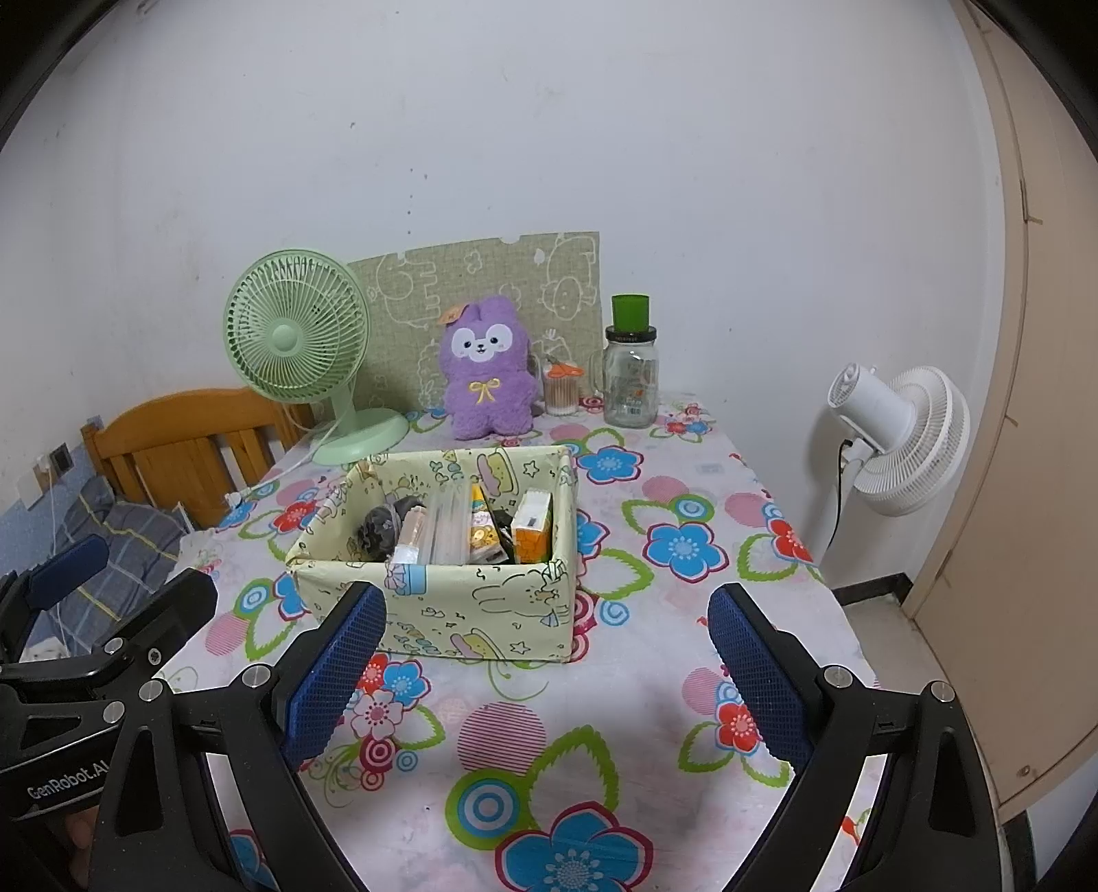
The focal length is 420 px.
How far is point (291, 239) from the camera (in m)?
0.567
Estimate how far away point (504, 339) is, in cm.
59.6
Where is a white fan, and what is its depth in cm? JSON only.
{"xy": [890, 416], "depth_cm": 52.3}
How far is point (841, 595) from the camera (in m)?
1.032
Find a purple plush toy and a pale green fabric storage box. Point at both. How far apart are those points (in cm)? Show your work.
Purple plush toy: at (482, 354), depth ≈ 58.5 cm
Pale green fabric storage box: at (508, 611), depth ≈ 25.1 cm
Difference in the image plane ≈ 26.2 cm
Depth difference = 58.5 − 25.1 = 33.4 cm
Straight-line distance = √(difference in the image plane² + depth difference²) = √(26.2² + 33.4²) = 42.4 cm
